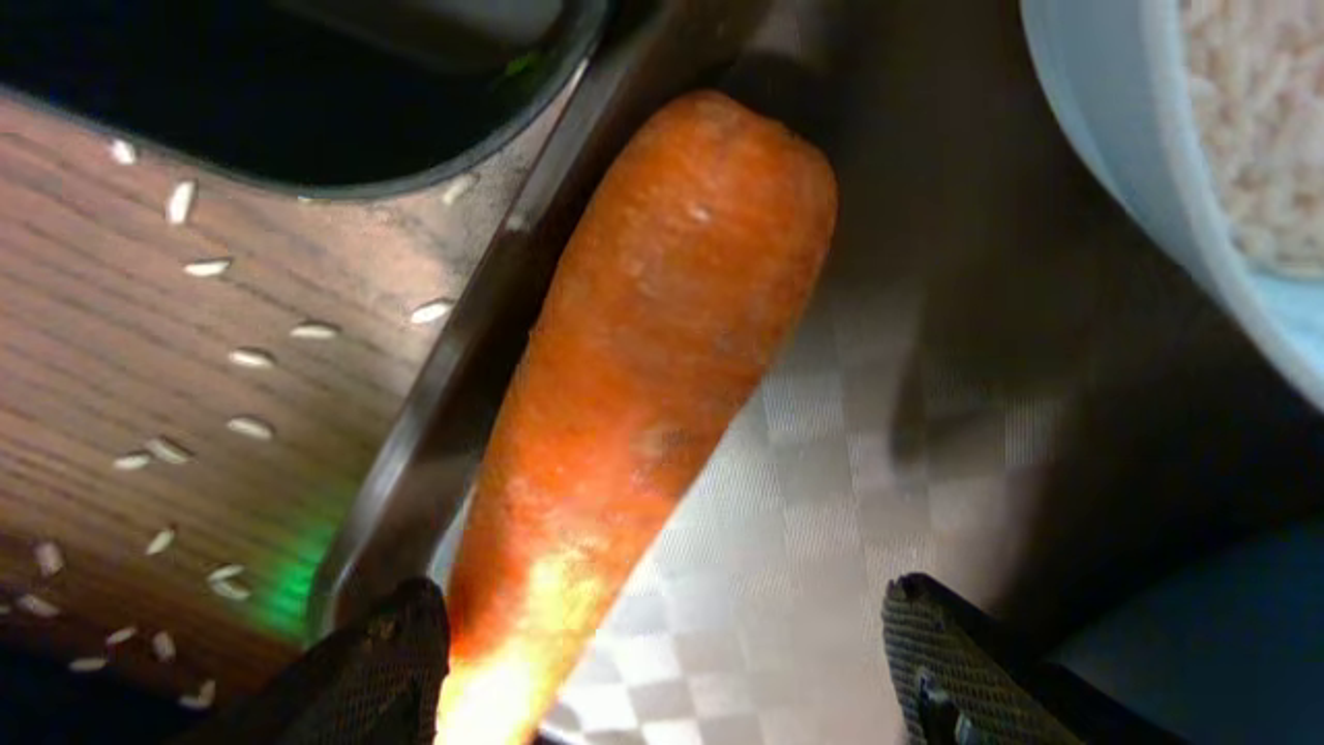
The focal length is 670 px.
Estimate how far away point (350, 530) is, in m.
0.105
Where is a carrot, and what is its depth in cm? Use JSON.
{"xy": [663, 373], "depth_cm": 7.6}
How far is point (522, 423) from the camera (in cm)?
8.3
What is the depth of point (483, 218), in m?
0.097
